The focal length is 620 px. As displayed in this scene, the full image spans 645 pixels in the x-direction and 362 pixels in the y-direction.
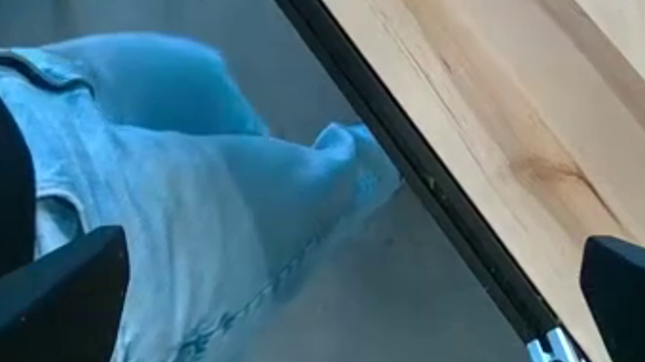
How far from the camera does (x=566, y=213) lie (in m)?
0.294

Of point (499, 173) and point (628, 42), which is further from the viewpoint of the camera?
point (499, 173)

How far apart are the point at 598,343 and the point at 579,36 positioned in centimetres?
14.4

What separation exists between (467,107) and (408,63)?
3.8 centimetres

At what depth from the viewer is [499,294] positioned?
0.315 m

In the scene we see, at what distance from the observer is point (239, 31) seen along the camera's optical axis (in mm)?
1353

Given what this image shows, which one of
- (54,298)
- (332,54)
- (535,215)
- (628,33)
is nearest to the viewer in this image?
(54,298)

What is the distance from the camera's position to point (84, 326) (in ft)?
0.294

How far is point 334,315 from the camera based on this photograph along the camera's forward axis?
1.306 metres

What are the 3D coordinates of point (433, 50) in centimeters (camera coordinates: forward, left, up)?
(31.3, -5.6, 6.7)

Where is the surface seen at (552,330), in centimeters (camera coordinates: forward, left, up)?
(30.4, -11.2, -7.2)

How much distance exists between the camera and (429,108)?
318 millimetres

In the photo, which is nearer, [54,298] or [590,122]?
[54,298]

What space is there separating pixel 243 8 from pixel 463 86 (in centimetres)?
111.2

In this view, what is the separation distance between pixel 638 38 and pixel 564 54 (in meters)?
0.031

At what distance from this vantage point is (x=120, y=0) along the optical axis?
4.960ft

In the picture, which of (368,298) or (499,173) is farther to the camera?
(368,298)

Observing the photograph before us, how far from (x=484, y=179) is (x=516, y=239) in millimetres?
33

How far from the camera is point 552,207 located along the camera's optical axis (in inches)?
11.66

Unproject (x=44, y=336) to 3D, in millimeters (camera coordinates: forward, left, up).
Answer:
(79, 35, -20)

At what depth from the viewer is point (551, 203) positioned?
0.296m

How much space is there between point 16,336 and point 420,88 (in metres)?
0.269

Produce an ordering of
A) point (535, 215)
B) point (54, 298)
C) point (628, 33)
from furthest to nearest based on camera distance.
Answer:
point (535, 215) > point (628, 33) > point (54, 298)
